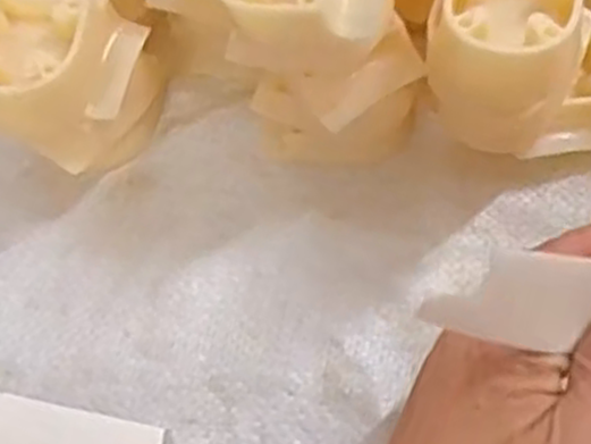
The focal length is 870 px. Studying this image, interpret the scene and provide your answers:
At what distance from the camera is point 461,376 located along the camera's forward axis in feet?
0.843

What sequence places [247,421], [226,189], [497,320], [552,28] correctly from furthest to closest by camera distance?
[226,189]
[247,421]
[552,28]
[497,320]

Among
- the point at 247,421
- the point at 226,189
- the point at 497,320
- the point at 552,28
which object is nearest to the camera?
the point at 497,320

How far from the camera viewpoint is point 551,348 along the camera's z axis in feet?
0.820

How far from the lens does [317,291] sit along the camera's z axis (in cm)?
34.3

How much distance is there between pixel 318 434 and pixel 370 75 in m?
0.134

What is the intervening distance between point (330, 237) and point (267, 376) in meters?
0.061

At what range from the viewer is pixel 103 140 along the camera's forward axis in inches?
13.96

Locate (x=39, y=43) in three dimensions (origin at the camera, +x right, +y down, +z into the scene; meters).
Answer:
(-0.096, -0.067, 0.334)

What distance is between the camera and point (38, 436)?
0.331 meters

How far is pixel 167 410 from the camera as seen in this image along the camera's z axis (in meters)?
0.329

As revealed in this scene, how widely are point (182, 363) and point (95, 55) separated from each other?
0.121 m

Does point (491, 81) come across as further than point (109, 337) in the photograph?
No

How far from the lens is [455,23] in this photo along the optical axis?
0.918 feet

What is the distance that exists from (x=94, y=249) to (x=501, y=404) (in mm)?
187

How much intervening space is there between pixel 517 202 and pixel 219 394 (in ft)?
0.463

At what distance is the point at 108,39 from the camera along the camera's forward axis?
13.58 inches

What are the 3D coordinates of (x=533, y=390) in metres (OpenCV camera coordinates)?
(0.068, 0.048, 0.246)

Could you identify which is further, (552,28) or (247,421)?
(247,421)

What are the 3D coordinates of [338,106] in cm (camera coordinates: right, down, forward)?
(1.7, -4.4, 32.7)

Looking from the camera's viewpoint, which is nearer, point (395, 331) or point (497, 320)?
point (497, 320)

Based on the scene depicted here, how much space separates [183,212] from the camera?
0.369 meters

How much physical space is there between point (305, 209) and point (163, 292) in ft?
0.217
